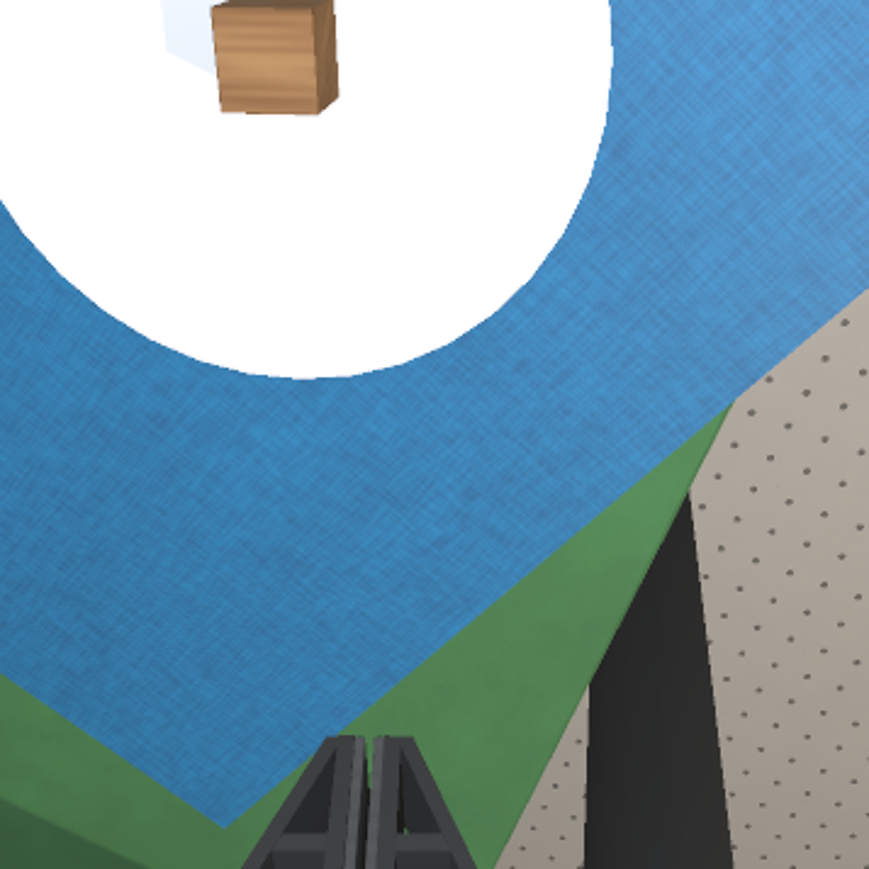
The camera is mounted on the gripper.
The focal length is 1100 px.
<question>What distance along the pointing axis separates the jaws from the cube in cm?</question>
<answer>24.6cm</answer>
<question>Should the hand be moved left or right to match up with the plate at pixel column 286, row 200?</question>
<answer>Left</answer>
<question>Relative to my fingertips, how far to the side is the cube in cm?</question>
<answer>4.4cm left</answer>
